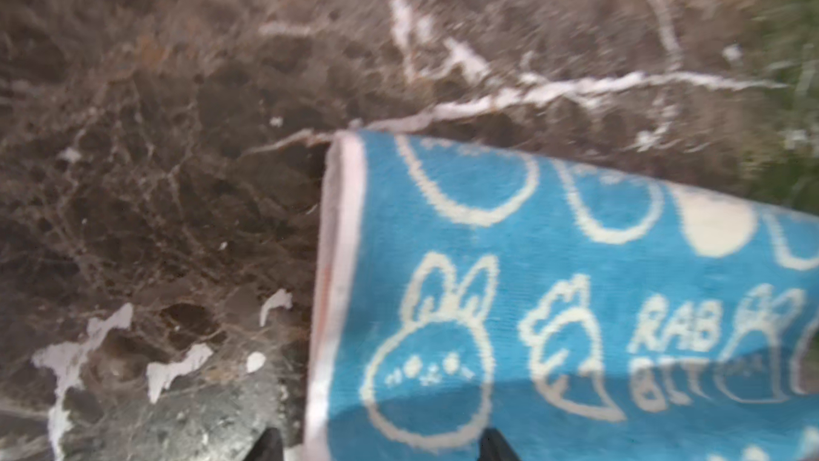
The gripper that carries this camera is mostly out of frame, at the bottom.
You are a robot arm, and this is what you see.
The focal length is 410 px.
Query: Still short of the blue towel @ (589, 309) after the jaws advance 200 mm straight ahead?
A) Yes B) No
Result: B
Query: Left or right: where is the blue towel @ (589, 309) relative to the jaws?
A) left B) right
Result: B
